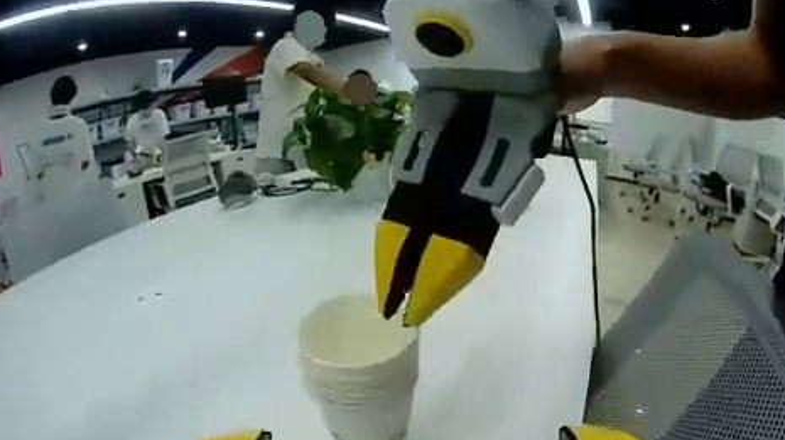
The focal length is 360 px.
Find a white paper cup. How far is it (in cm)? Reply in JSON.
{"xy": [362, 385], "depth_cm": 18.5}
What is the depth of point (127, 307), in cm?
43.9
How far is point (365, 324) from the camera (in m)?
0.229
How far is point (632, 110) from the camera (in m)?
4.255
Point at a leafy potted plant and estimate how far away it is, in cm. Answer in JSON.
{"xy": [346, 139], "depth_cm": 75.2}
